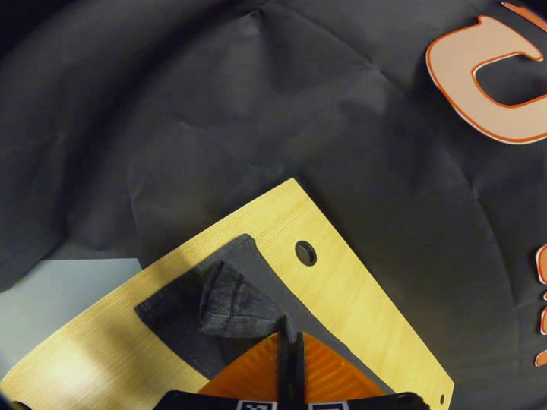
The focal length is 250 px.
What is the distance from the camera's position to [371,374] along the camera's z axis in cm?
36.7

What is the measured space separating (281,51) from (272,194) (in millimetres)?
370

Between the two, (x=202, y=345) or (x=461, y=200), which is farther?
(x=461, y=200)

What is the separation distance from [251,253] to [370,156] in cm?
33.9

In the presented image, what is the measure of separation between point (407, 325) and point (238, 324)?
674 millimetres

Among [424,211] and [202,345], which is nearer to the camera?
[202,345]

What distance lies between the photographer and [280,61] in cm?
45.1

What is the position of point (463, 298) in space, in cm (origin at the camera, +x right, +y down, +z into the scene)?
(50.8, 27.1, 45.6)

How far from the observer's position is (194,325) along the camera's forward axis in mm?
251

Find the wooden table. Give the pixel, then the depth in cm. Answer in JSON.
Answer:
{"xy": [339, 287], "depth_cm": 47.0}

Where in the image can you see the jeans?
[232,304]

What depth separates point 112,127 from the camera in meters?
0.440

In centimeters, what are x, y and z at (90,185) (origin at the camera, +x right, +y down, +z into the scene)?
(-51.6, -7.9, 54.1)

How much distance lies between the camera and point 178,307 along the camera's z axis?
0.255m

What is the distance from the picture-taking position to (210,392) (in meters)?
0.066

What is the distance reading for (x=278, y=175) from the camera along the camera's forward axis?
61.0cm

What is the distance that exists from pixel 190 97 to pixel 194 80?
47mm

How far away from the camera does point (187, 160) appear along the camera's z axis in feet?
1.951

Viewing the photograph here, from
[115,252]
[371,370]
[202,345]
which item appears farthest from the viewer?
[115,252]
